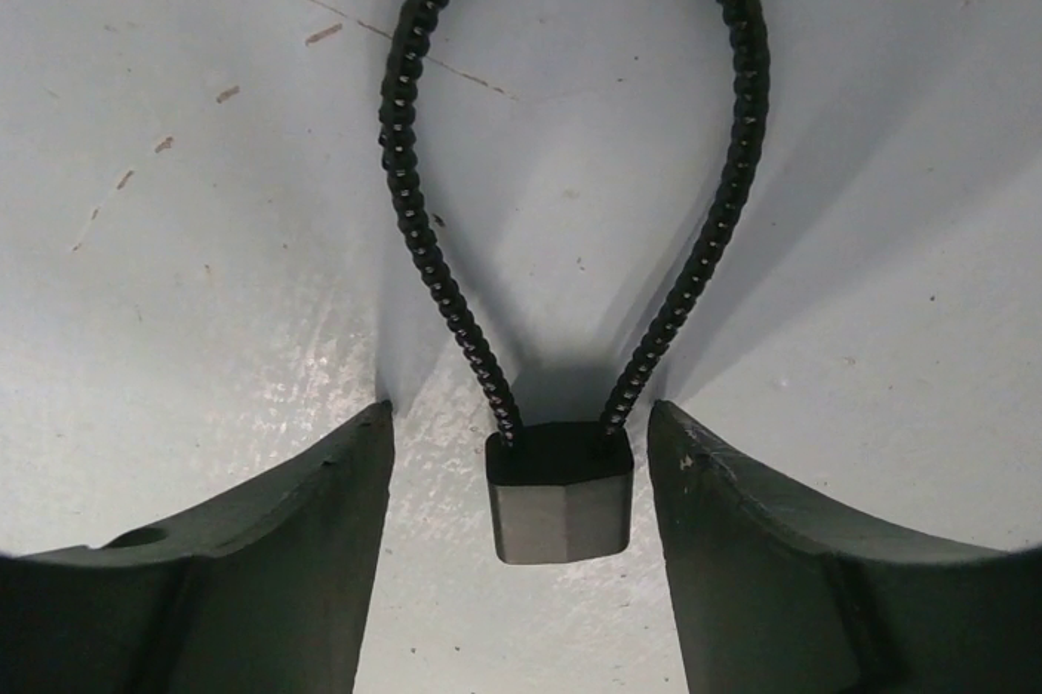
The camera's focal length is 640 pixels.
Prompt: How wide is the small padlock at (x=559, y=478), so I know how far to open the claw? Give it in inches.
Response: About 1.3 inches.

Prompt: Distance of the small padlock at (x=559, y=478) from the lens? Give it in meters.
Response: About 0.140 meters.

